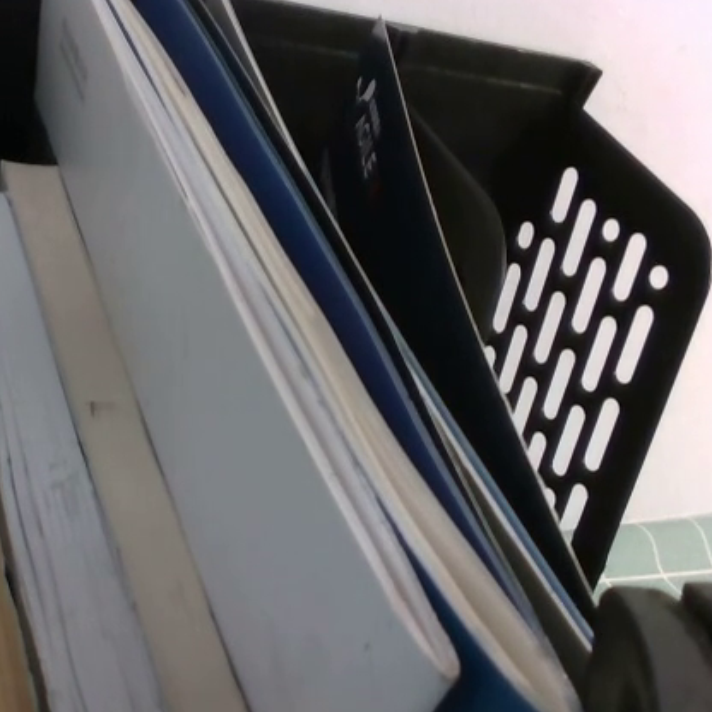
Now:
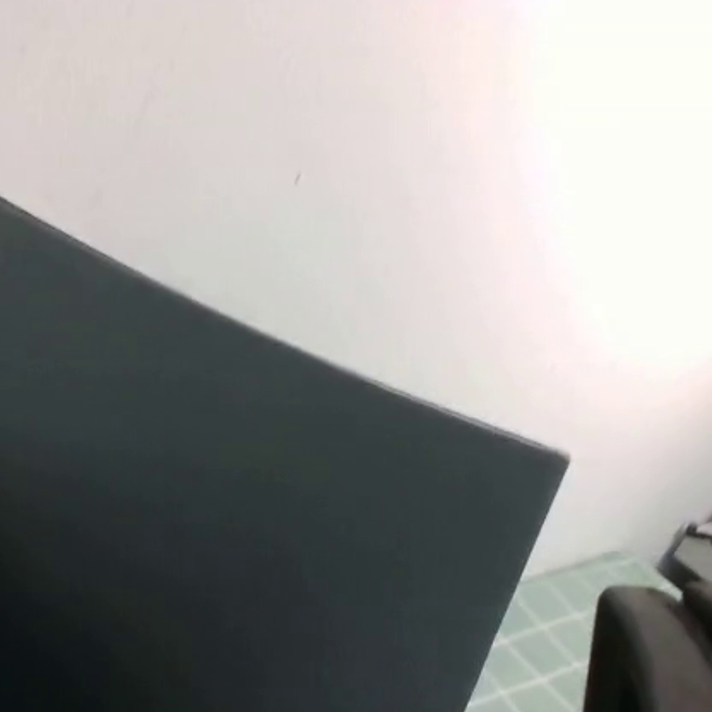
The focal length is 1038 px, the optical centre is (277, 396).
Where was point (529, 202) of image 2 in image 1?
out of view
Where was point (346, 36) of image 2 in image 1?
out of view
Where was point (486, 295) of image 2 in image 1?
out of view
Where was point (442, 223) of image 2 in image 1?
out of view
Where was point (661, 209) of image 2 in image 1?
out of view
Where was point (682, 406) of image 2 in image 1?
out of view
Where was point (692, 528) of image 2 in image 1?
out of view
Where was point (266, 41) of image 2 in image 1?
out of view
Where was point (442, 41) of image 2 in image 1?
out of view
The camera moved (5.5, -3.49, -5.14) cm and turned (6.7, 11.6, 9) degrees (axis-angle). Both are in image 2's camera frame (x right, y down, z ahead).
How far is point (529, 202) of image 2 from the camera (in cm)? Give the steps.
In image 1: out of view, so can't triangulate
Estimated depth ≈ 69.4 cm
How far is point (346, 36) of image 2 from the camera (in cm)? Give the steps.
In image 1: out of view, so can't triangulate
Estimated depth ≈ 53.9 cm
